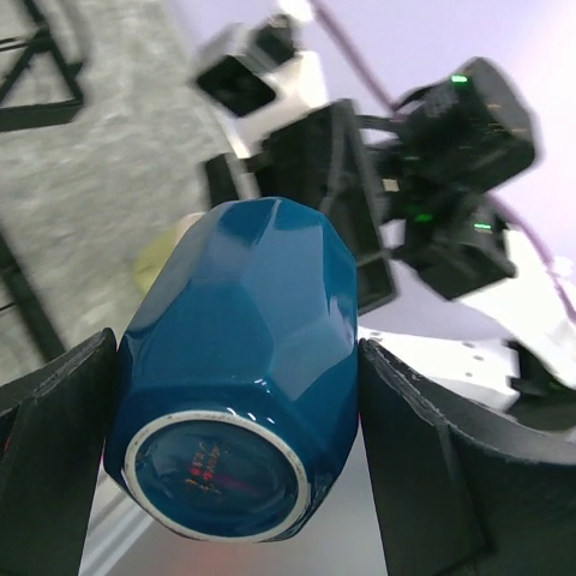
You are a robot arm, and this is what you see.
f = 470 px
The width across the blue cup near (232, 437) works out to 6.3cm.
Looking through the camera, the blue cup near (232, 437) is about 10.5cm away.
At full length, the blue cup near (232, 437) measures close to 10.8cm.
